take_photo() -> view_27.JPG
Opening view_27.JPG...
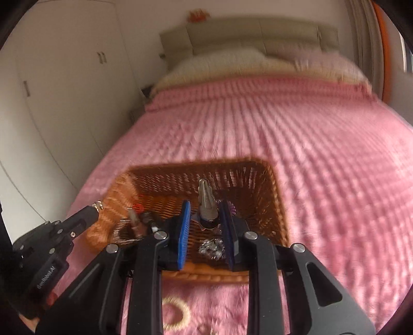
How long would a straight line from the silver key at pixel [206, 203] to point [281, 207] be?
approximately 99 millimetres
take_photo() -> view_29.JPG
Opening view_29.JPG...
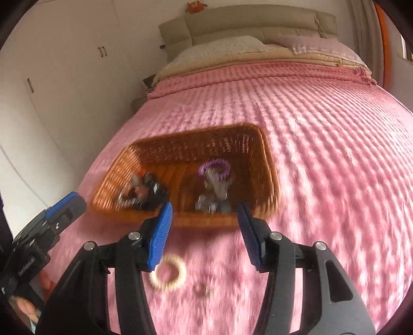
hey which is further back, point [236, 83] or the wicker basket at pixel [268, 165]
point [236, 83]
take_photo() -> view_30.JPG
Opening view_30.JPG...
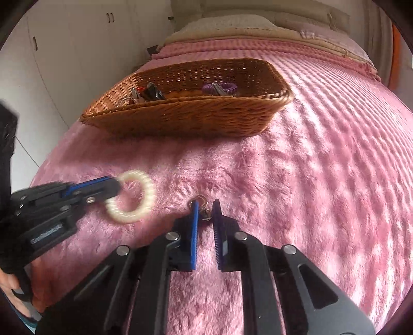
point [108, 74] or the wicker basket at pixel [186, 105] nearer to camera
the wicker basket at pixel [186, 105]
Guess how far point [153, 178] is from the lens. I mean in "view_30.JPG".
approximately 163 millimetres
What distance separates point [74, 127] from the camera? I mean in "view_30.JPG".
approximately 321 millimetres
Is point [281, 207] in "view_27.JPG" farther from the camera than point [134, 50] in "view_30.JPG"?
no
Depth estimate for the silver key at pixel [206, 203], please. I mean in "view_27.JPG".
approximately 127 millimetres
